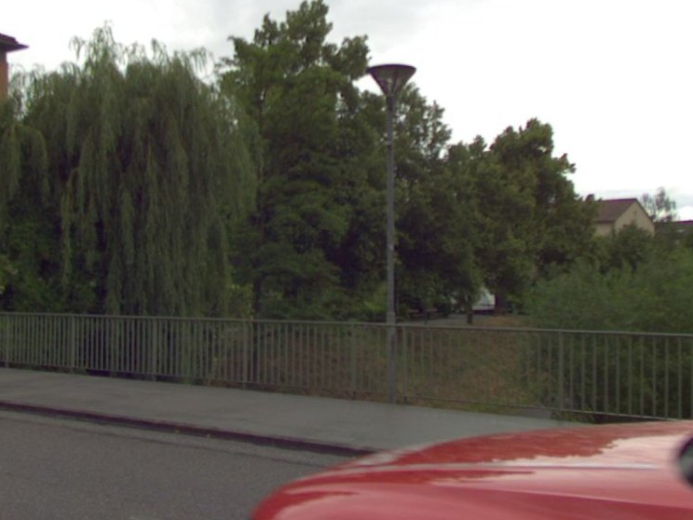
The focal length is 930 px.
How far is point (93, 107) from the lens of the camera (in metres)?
22.6

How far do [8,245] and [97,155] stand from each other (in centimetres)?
303

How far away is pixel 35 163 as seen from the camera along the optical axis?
71.0 feet

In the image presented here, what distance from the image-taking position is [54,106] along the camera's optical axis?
22566 mm

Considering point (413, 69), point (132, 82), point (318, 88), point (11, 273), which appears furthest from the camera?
point (318, 88)

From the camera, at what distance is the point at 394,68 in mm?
12433

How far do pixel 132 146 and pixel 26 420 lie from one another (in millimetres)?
12572

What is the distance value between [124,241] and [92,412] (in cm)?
1053

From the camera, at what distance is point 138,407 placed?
11.8 meters

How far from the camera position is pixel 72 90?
75.0 feet

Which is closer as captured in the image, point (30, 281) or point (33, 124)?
point (30, 281)

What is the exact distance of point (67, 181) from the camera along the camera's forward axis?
2273 centimetres

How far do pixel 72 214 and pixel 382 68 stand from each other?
12.5 metres

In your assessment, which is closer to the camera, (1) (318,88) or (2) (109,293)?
(2) (109,293)

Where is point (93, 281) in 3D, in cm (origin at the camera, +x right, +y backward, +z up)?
(-624, -2204, -53)

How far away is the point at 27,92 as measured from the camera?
915 inches

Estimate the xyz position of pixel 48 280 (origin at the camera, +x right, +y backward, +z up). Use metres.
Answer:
(-7.34, -21.89, -0.47)

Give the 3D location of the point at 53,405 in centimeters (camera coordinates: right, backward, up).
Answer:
(-391, -1185, -188)

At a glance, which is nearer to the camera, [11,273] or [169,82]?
[11,273]

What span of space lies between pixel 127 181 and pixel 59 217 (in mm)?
1878

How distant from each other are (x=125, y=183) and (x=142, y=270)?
7.24ft

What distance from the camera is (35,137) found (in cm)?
2198

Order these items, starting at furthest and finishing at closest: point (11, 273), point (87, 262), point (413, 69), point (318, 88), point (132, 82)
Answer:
1. point (318, 88)
2. point (132, 82)
3. point (87, 262)
4. point (11, 273)
5. point (413, 69)
